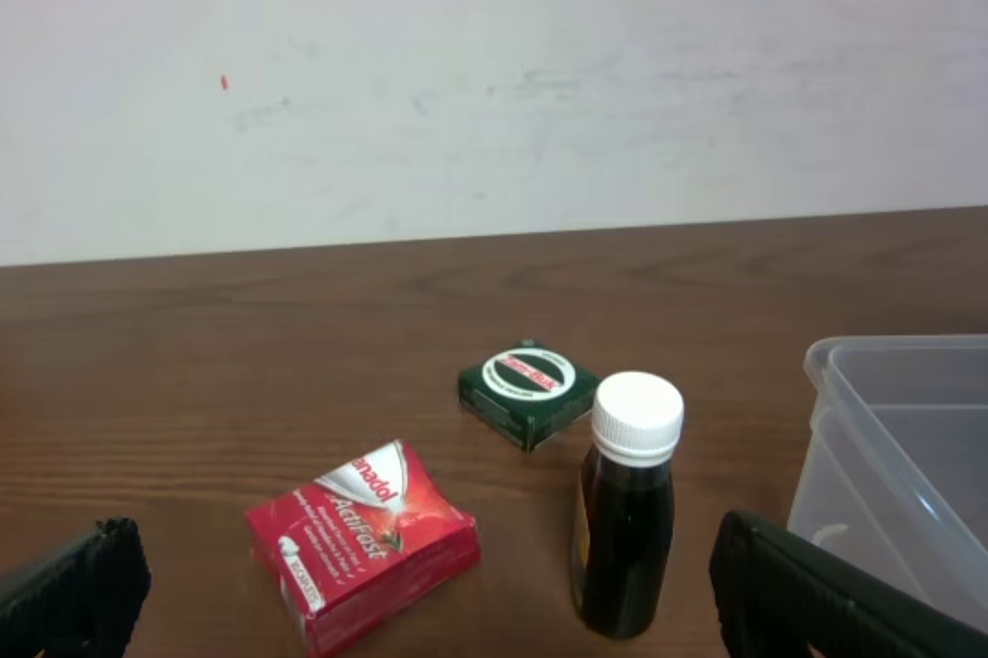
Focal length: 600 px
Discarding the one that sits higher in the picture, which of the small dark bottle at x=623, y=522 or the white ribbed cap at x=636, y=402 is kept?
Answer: the small dark bottle
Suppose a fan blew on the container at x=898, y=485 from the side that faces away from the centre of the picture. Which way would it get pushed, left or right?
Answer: left
